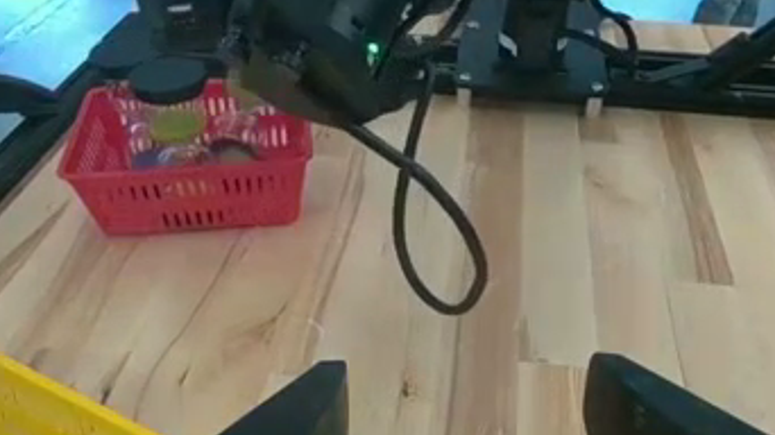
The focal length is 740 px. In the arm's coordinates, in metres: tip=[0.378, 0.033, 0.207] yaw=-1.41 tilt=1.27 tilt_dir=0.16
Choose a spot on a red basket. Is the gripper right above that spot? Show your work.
Red basket: pixel (193, 175)
Where the gripper would land: below the picture
Offset right in the picture ≈ -0.144 m
Offset up in the picture ≈ 0.308 m
Picture right, in the arm's axes = (cos(yaw), sin(yaw)) = (cos(-1.41), sin(-1.41)) = (0.160, -0.987)
Picture up, in the arm's axes = (-sin(yaw), cos(yaw)) = (0.987, 0.160)
Move = offset right * picture right + offset up * picture up = -0.144 * (0.160, -0.987) + 0.308 * (0.987, 0.160) = (0.281, 0.191) m
New position = tip + move = (0.378, 0.033) + (0.281, 0.191) = (0.659, 0.224) m
Distance to move = sqrt(0.281^2 + 0.191^2) = 0.340 m
Lined up (within 0.02 m)? 0.340 >= 0.02, so no
